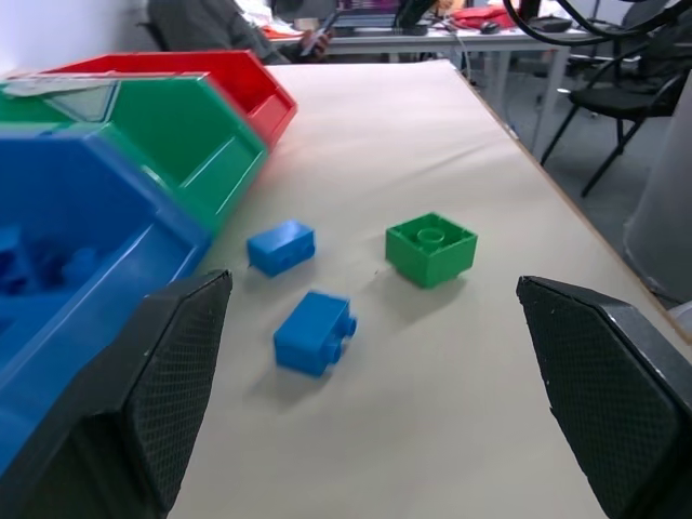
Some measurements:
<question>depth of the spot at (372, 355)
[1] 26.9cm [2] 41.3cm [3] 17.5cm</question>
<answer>3</answer>
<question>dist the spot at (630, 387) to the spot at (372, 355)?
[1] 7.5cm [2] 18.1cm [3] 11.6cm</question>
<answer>3</answer>
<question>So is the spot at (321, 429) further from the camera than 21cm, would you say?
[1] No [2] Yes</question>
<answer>1</answer>
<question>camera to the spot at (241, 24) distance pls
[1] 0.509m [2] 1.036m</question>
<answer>2</answer>
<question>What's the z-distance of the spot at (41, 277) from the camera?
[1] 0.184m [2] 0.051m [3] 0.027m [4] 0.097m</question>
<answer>1</answer>
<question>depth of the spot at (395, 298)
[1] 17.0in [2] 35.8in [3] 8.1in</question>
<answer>3</answer>
